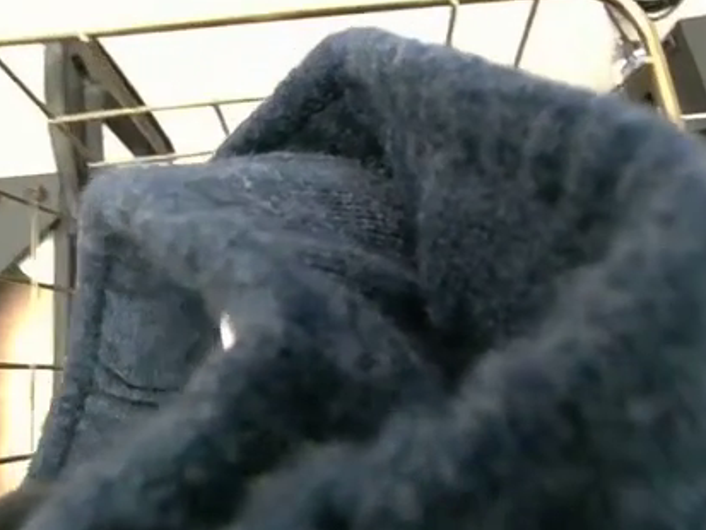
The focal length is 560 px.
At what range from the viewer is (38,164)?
0.278 meters

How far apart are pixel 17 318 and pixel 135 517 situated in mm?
257

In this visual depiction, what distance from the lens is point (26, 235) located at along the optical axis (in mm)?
250

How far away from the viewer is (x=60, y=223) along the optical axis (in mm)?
254

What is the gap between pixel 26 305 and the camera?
0.850 ft

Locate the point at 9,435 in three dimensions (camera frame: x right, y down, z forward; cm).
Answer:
(-13.8, 6.9, 23.9)

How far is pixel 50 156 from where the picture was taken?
27.9cm

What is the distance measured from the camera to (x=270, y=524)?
0.037 meters

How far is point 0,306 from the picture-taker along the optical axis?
25.9cm

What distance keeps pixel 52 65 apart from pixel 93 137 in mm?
33

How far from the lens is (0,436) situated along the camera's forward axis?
0.238 m

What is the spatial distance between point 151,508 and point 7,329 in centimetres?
25.9

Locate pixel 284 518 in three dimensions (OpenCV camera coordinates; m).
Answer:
(-0.004, 0.017, 0.037)

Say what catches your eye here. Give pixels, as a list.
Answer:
- dark grey-blue knit garment (423, 322)
